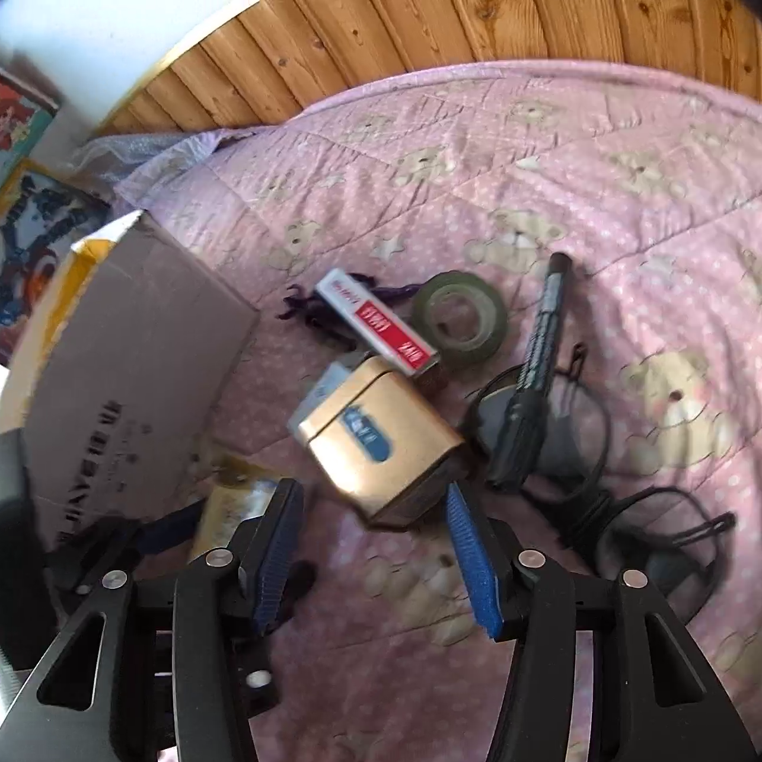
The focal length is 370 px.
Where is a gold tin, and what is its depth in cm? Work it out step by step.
Position in the image: (378, 437)
Edge pixels: (338, 489), (429, 405)
Size in the image = sqrt((429 - 338)^2 + (489 - 405)^2) = 124 px
Physical size ≈ 4.4 cm
Depth = focal length * physical size / size in the image = 370 * 4.4 / 124 = 13.1 cm
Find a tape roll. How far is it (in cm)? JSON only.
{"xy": [461, 317], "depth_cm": 17.3}
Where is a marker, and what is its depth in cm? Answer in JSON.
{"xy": [538, 368], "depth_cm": 13.4}
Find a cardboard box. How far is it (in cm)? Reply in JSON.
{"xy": [137, 379], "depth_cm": 18.4}
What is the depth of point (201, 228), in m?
0.385
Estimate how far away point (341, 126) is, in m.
0.350
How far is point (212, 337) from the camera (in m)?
0.225
